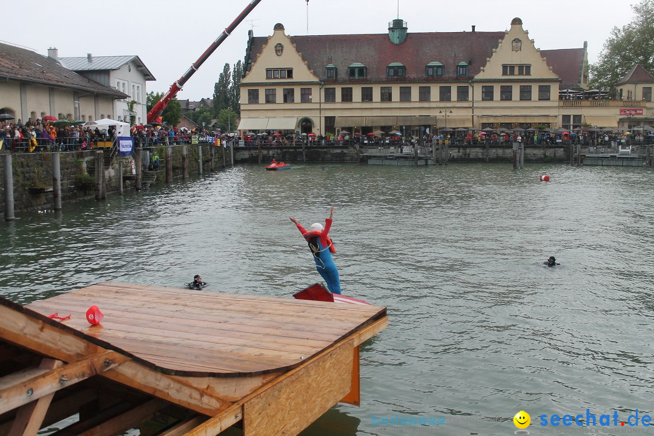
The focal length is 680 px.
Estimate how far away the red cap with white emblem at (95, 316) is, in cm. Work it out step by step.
Endpoints: (94, 305), (94, 325)
Physical size ≈ 25.9 cm
Apparent size = 325 - 305 = 20 px
Depth = focal length × physical size / apparent size = 680 × 25.9 / 20 = 880.6 cm
